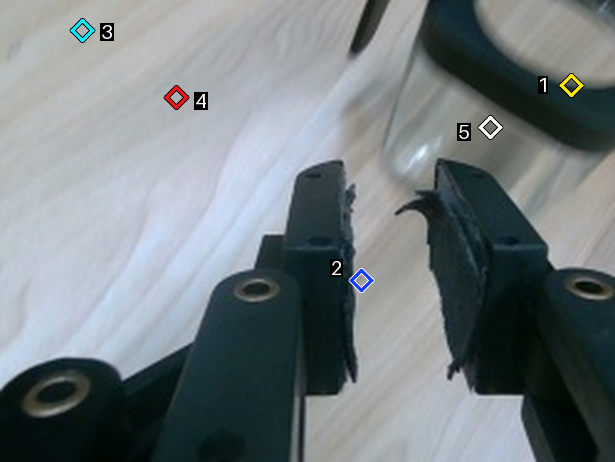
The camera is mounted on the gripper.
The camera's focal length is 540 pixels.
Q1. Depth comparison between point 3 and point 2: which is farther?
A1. point 3

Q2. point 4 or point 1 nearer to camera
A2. point 1

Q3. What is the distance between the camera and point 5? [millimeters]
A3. 166

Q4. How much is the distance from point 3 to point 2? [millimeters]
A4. 173

